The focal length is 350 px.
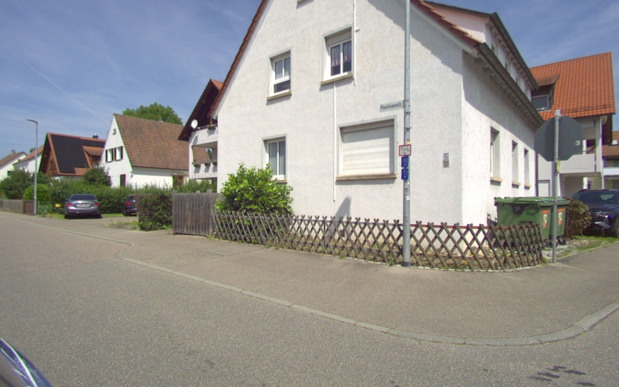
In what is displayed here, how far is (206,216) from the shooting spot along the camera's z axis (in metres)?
10.7

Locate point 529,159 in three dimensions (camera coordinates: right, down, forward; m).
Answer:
(8.90, -1.34, 14.48)

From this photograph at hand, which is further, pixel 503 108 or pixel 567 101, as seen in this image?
pixel 567 101

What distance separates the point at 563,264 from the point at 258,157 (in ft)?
28.9

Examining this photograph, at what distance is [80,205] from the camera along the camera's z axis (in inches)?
799

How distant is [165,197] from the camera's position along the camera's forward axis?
1330cm

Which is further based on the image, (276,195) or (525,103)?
(525,103)

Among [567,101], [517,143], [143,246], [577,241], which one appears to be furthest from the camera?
[567,101]

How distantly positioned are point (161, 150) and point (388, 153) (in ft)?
105

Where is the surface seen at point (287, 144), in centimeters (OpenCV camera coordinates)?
(-69, -151, 1111)

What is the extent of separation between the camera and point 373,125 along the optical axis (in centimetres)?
939

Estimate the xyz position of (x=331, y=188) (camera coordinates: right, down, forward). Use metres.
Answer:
(0.62, -0.13, 10.01)

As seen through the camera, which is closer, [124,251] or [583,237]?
[124,251]

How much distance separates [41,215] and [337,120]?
23668 mm

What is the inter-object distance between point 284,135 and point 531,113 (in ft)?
30.7

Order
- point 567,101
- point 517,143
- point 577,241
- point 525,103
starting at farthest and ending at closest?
point 567,101, point 517,143, point 525,103, point 577,241

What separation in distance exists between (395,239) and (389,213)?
24.5 inches

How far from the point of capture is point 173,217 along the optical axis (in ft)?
39.2

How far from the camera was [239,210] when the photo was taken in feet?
34.2

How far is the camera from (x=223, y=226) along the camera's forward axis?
10.1m

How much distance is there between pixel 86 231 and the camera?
47.0 feet

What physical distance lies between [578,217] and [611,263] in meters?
3.89

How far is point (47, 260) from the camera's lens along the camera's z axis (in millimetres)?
7970
